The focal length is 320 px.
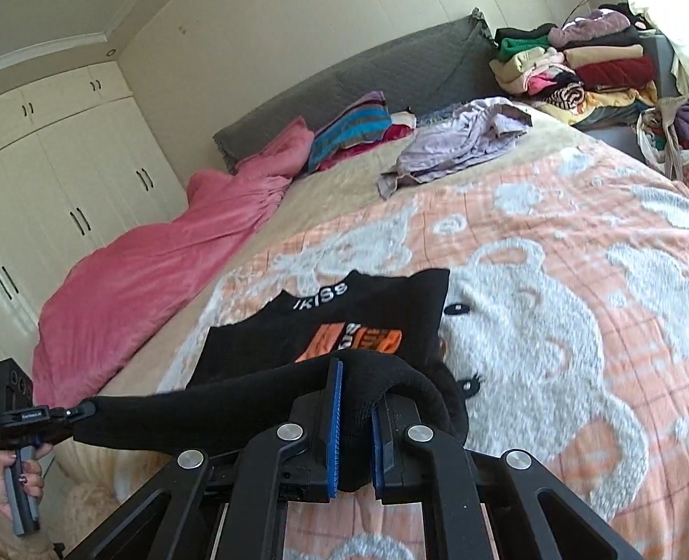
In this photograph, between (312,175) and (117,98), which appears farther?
(117,98)

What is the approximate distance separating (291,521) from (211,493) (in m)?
0.218

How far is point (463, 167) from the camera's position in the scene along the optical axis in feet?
2.521

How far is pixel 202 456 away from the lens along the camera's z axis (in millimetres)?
67

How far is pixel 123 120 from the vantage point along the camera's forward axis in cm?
222.2

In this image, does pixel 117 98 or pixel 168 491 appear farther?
pixel 117 98

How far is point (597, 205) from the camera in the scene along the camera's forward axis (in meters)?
0.359

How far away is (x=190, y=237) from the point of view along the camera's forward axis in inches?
39.74

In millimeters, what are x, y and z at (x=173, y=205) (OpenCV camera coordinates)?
(-1629, -715, 2682)

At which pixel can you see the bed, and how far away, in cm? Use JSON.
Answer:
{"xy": [591, 314], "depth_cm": 23.3}

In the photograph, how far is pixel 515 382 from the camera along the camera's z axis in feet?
0.745

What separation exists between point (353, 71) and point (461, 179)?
5.363 feet

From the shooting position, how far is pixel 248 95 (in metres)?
2.210

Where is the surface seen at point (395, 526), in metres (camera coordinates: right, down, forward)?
(0.036, 0.182, 0.183)

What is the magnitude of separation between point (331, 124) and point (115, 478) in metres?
2.002

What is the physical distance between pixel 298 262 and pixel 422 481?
66.0cm

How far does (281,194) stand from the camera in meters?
1.681

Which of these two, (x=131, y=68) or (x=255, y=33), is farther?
(x=131, y=68)
